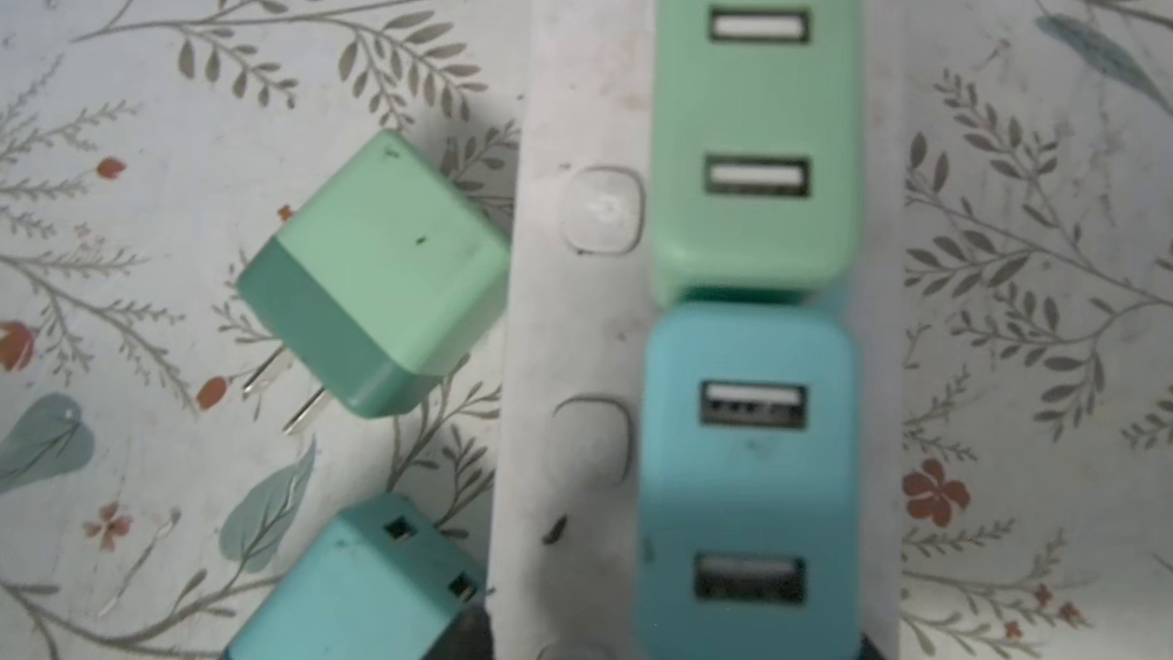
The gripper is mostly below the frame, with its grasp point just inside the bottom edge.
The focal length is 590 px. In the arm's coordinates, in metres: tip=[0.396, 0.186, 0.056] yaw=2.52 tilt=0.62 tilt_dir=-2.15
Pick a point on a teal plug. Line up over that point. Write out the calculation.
Teal plug: at (749, 492)
Where the gripper would land: (650, 607)
Error right in the picture: about 0.012 m
Error up in the picture: about 0.026 m
Picture right, in the arm's axes = (cos(yaw), sin(yaw)) = (cos(2.52), sin(2.52)) = (-0.813, 0.582)
Picture up, in the arm's axes = (-sin(yaw), cos(yaw)) = (-0.582, -0.813)
Move = error right * picture right + error up * picture up = 0.012 * (-0.813, 0.582) + 0.026 * (-0.582, -0.813) = (-0.025, -0.014) m
Goal = tip + move = (0.396, 0.186) + (-0.025, -0.014) = (0.371, 0.172) m
Distance to move = sqrt((-0.025)^2 + (-0.014)^2) = 0.029 m
Already lined up (within 0.02 m)? 0.029 >= 0.02, so no
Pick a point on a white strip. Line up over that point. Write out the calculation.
White strip: at (572, 336)
Where the gripper would land: (650, 607)
Error right in the picture: about -0.015 m
Error up in the picture: about 0.047 m
Picture right, in the arm's axes = (cos(yaw), sin(yaw)) = (cos(2.52), sin(2.52)) = (-0.813, 0.582)
Picture up, in the arm's axes = (-sin(yaw), cos(yaw)) = (-0.582, -0.813)
Move = error right * picture right + error up * picture up = -0.015 * (-0.813, 0.582) + 0.047 * (-0.582, -0.813) = (-0.015, -0.047) m
Goal = tip + move = (0.396, 0.186) + (-0.015, -0.047) = (0.381, 0.139) m
Distance to move = sqrt((-0.015)^2 + (-0.047)^2) = 0.049 m
Already lined up (within 0.02 m)? 0.049 >= 0.02, so no
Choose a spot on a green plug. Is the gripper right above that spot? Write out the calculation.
Green plug: at (754, 117)
Where the gripper would land: (650, 607)
Error right in the picture: about 0.014 m
Error up in the picture: about 0.067 m
Picture right, in the arm's axes = (cos(yaw), sin(yaw)) = (cos(2.52), sin(2.52)) = (-0.813, 0.582)
Picture up, in the arm's axes = (-sin(yaw), cos(yaw)) = (-0.582, -0.813)
Move = error right * picture right + error up * picture up = 0.014 * (-0.813, 0.582) + 0.067 * (-0.582, -0.813) = (-0.050, -0.046) m
Goal = tip + move = (0.396, 0.186) + (-0.050, -0.046) = (0.346, 0.140) m
Distance to move = sqrt((-0.050)^2 + (-0.046)^2) = 0.068 m
Lined up (within 0.02 m)? 0.068 >= 0.02, so no
